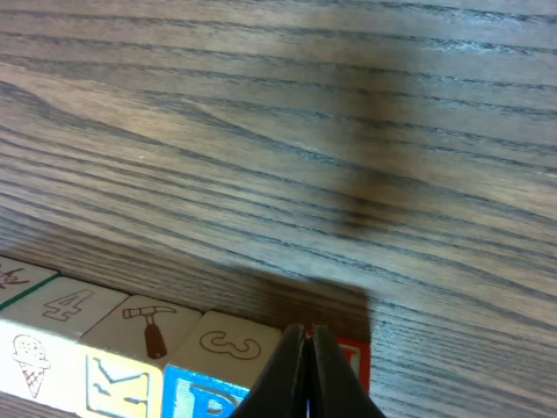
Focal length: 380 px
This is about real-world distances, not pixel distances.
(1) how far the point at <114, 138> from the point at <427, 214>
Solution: 4.1 inches.
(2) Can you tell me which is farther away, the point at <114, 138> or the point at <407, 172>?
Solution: The point at <114, 138>.
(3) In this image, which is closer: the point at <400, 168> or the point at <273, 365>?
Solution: The point at <273, 365>.
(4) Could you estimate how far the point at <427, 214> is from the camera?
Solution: 4.4 inches.
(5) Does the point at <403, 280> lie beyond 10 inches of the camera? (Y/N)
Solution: N.
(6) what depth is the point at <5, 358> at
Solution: 5.0 inches.
